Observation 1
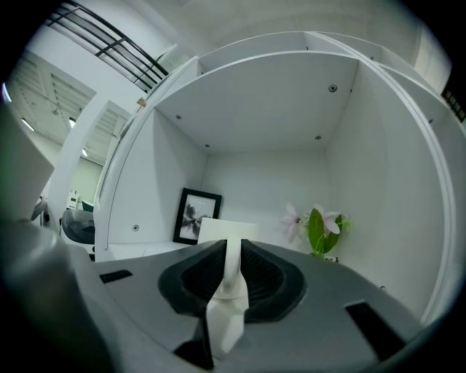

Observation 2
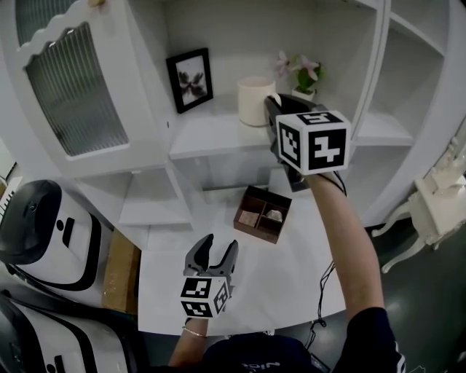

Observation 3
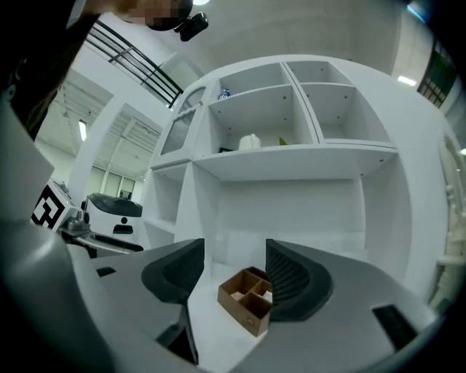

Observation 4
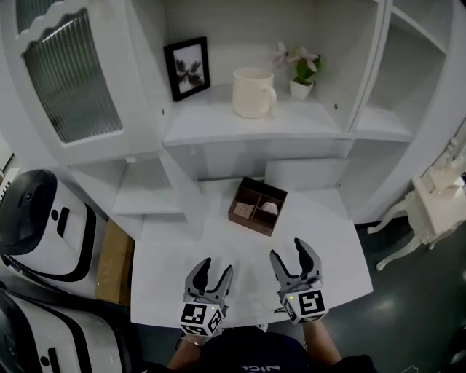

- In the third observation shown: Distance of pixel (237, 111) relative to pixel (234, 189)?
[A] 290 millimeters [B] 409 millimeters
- B
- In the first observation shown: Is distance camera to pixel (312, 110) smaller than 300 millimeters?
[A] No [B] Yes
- B
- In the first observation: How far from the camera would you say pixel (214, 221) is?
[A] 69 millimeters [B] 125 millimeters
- B
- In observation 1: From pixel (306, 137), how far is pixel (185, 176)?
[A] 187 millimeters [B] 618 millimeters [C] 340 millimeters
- C
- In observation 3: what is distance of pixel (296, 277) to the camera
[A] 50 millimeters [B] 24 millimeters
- A
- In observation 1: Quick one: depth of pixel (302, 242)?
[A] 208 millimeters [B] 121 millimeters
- A
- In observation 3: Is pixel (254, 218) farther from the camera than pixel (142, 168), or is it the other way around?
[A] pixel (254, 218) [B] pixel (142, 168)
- B
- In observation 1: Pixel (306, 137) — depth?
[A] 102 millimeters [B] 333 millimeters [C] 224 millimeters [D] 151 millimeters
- C
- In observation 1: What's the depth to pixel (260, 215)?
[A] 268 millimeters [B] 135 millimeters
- A
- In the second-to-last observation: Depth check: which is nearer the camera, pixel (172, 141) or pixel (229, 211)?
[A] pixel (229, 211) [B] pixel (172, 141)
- B
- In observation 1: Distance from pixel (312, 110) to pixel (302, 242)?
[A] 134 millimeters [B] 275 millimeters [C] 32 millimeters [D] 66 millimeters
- B
